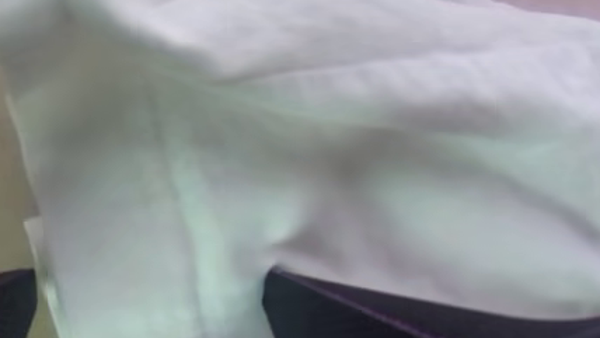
Q: i need the depth for the cloth near <182, 191>
Give it in m. A rough figure will do.
A: 0.11 metres
Q: how far away is point <457, 94> from the camera in this shot
Give it in m. A rough figure will do.
A: 0.13 metres
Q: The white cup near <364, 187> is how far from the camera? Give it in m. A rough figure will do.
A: I don't see a white cup.
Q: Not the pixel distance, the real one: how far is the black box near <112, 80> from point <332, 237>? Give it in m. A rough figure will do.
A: No black box in view, so I can't say.
